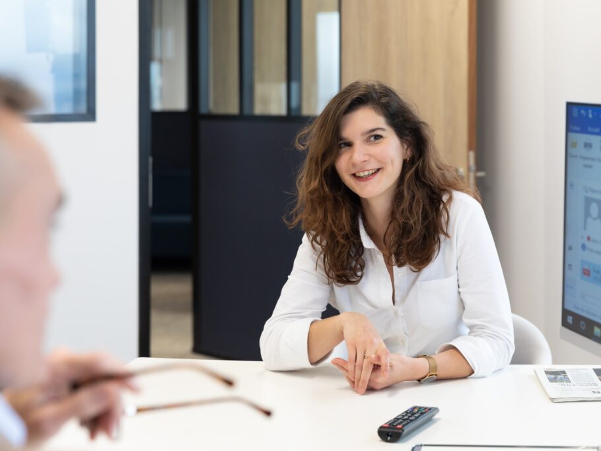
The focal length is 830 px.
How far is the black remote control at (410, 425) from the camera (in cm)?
143.8
